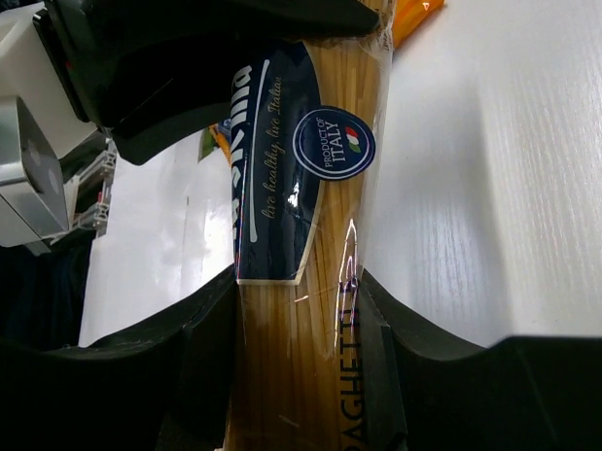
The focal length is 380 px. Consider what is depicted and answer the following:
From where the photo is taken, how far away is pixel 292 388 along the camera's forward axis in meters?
0.114

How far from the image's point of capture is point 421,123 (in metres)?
0.290

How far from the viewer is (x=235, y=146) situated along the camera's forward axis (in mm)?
143

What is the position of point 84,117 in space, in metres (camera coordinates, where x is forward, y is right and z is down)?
(0.164, -0.092, -0.046)

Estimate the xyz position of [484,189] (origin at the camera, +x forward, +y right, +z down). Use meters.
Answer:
(0.245, 0.120, -0.024)

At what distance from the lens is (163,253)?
0.578 metres

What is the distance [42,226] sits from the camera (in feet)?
0.469

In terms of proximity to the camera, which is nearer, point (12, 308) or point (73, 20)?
point (73, 20)

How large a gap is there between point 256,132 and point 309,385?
0.289 feet

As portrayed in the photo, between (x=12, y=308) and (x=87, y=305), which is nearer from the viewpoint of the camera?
(x=87, y=305)

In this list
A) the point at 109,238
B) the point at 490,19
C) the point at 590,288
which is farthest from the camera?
the point at 109,238

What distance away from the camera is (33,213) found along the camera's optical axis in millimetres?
136

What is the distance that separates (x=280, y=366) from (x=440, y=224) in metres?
0.186

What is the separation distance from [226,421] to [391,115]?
266mm

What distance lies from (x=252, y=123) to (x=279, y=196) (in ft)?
0.104

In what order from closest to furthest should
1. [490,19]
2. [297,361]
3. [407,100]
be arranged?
1. [297,361]
2. [490,19]
3. [407,100]

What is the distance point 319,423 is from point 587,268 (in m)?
0.175

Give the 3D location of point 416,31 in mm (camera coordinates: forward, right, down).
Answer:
(308, 95, -160)

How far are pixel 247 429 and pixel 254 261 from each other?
0.168 feet

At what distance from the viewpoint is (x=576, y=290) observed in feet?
0.655

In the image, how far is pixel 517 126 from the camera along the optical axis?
0.777 feet

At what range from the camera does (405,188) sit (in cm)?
29.0
